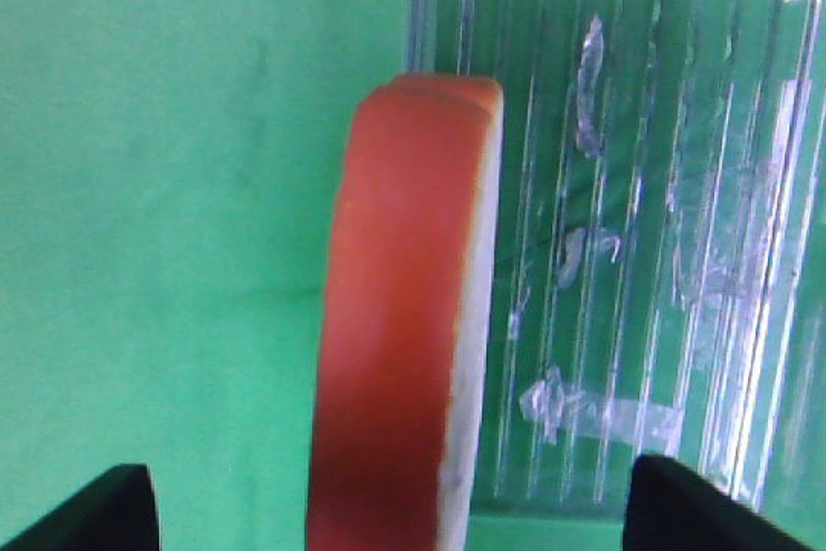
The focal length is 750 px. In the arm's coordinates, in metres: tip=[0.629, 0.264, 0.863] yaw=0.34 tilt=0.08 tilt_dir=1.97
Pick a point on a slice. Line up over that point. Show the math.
Slice: pixel (399, 366)
Going straight down, the gripper lands at: (388, 513)
Offset right in the image ≈ 0.001 m
Offset up in the image ≈ 0.028 m
Image right, in the arm's axes = (cos(yaw), sin(yaw)) = (cos(0.34), sin(0.34)) = (0.943, 0.333)
Image up, in the arm's axes = (-sin(yaw), cos(yaw)) = (-0.333, 0.943)
Move = offset right × image right + offset up × image up = 0.001 × (0.943, 0.333) + 0.028 × (-0.333, 0.943) = (-0.008, 0.027) m
Goal = tip + move = (0.629, 0.264) + (-0.008, 0.027) = (0.621, 0.291) m
Distance to move = √((-0.008)² + 0.027²) = 0.028 m
Already lined up (within 0.02 m)? 0.028 ≥ 0.02, so no
